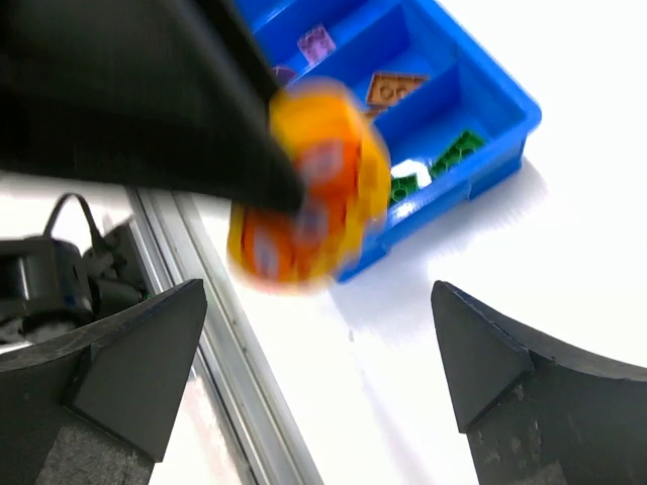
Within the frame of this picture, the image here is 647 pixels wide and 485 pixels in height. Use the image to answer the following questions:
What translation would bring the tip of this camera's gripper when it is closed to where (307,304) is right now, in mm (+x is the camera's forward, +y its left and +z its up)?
(219, 17, -41)

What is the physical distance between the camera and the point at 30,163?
0.089 metres

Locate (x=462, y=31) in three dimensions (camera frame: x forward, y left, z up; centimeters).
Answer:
(28.8, -9.5, 15.2)

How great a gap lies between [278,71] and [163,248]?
0.758ft

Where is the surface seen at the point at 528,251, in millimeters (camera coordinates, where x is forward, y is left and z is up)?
(316, -157, -9)

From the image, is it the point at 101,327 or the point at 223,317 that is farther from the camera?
the point at 223,317

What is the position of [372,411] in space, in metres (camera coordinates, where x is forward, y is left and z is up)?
(0.327, -0.033, -0.142)

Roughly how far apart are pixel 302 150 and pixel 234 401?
0.330 meters

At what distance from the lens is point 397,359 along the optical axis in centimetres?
33.0

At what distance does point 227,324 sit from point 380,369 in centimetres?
15.9

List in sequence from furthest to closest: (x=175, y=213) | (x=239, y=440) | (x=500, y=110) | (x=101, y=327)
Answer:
(x=175, y=213) > (x=239, y=440) > (x=500, y=110) > (x=101, y=327)

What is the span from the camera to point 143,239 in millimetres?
448

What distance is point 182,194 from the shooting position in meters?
0.104

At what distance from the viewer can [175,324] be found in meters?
0.122

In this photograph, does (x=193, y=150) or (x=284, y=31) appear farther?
(x=284, y=31)

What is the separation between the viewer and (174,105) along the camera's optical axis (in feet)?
0.303

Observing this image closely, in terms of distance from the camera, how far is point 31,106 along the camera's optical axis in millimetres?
87

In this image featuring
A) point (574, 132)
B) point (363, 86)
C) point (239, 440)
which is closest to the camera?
point (574, 132)

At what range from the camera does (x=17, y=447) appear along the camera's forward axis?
6.4cm

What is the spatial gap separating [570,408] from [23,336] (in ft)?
1.221

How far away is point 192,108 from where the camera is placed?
0.305 feet

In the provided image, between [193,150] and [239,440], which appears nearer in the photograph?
[193,150]

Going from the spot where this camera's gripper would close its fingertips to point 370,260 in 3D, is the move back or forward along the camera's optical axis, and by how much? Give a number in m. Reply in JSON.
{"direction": "forward", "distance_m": 0.194}

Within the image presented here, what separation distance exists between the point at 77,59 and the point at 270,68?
58mm

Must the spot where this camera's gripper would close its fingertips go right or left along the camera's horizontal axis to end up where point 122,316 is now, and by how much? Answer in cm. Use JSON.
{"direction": "left", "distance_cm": 5.0}

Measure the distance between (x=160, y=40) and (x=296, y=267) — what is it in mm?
69

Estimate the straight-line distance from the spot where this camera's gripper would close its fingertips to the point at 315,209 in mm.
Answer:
44
